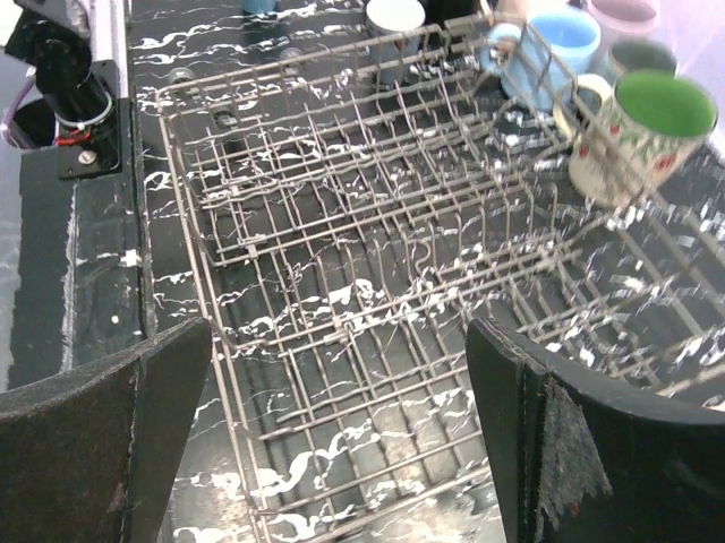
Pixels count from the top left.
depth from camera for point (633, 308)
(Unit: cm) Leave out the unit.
45.6
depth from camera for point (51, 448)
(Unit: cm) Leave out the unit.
7.0
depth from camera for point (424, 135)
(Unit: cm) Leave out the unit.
55.7
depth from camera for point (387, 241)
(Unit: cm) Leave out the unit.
48.4
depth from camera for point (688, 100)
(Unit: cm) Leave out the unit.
45.5
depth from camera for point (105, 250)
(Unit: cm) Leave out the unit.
47.1
